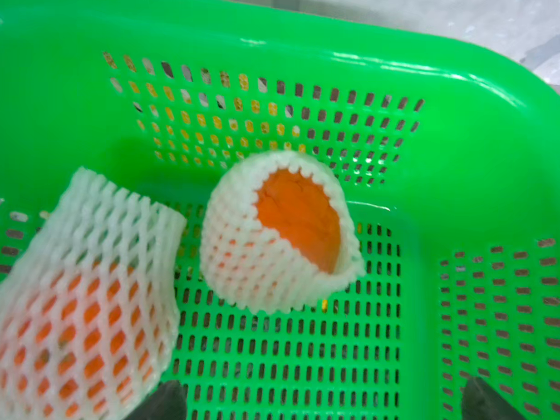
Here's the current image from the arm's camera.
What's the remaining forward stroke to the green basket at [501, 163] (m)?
0.064
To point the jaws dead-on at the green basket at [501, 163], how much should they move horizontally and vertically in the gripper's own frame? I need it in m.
0.077 to the right and 0.050 up
